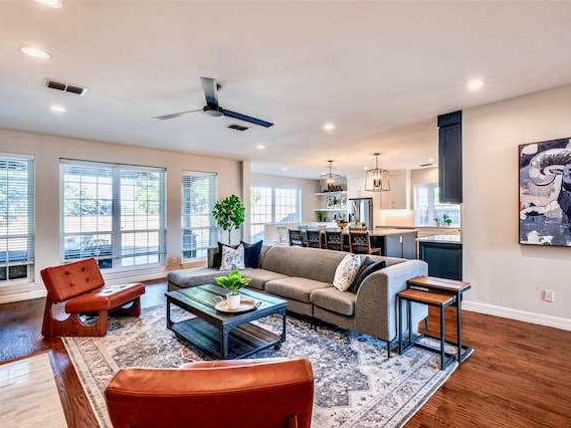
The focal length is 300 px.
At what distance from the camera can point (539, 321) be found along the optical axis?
3.35m

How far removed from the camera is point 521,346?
2.84 metres

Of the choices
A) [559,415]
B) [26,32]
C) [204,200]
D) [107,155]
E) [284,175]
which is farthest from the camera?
[284,175]

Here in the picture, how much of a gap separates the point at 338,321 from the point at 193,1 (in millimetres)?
3003

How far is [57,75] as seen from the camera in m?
2.97

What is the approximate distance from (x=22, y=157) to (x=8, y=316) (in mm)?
2541

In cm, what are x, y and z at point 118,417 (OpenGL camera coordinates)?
(-49, -60, -89)

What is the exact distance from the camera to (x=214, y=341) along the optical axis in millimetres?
2805

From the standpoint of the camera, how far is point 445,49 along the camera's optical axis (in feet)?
8.06

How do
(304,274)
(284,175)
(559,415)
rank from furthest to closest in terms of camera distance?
(284,175) > (304,274) > (559,415)

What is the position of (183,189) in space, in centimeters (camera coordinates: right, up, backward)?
(-232, 56, -680)

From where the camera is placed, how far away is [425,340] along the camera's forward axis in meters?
3.02

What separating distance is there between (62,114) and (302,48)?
3557 mm

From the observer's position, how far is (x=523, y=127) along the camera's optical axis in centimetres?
345

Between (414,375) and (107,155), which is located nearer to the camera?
(414,375)

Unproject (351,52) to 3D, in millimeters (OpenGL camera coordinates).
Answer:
(566, 1380, -2515)

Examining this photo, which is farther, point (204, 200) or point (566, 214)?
point (204, 200)

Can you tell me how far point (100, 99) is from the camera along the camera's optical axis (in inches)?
141

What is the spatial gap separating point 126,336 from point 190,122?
2.95m

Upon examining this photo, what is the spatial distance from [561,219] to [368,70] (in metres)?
2.68

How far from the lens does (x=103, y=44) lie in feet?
8.02

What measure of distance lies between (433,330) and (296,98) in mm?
3117
